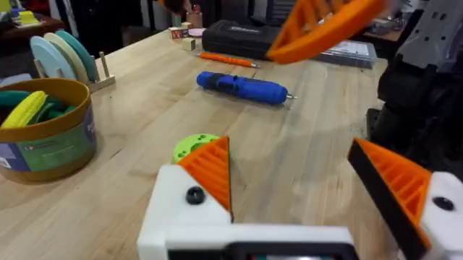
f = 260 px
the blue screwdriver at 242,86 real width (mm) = 46
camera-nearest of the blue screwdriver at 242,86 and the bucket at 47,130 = bucket
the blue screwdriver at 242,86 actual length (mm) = 229
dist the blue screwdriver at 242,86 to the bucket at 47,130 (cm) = 36.2
